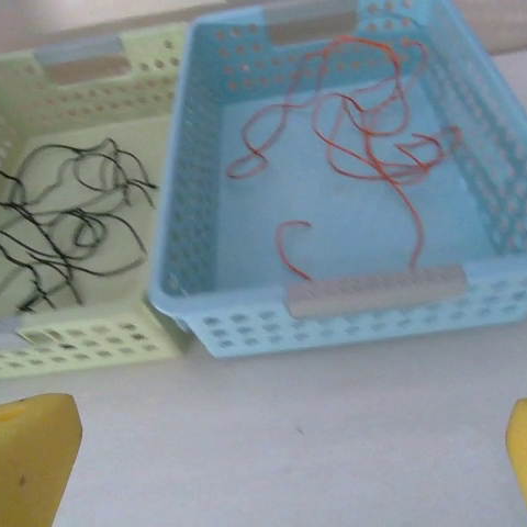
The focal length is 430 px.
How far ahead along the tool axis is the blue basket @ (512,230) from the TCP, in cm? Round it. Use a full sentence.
Depth-wise, along the approach, the blue basket @ (512,230) lies in front of the fingers by 17 cm.
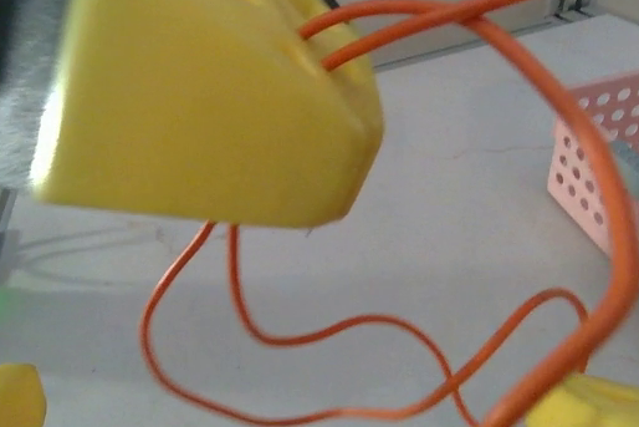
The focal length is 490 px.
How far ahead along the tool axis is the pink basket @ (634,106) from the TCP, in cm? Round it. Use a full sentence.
Depth-wise, along the approach, the pink basket @ (634,106) lies in front of the fingers by 27 cm.
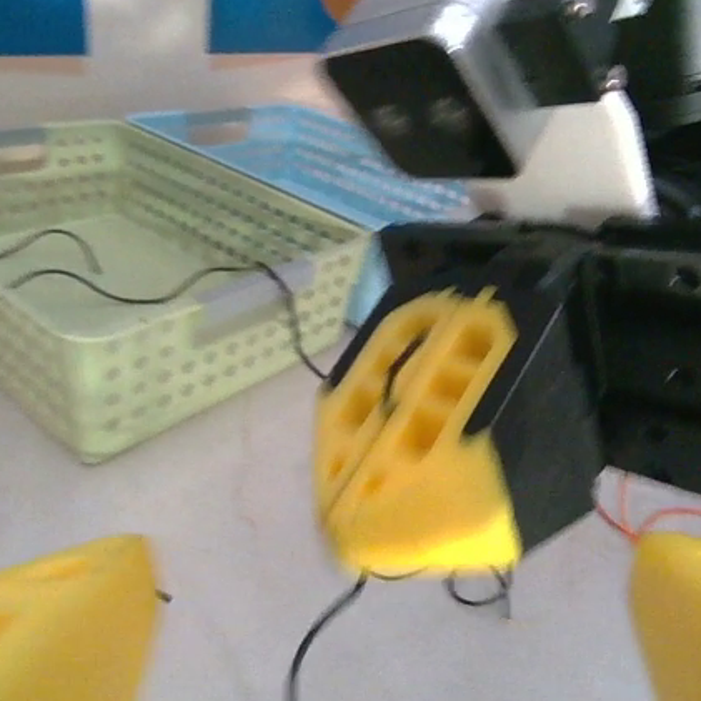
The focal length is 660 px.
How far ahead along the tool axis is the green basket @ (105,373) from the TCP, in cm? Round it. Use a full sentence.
Depth-wise, along the approach, the green basket @ (105,373) lies in front of the fingers by 18 cm.
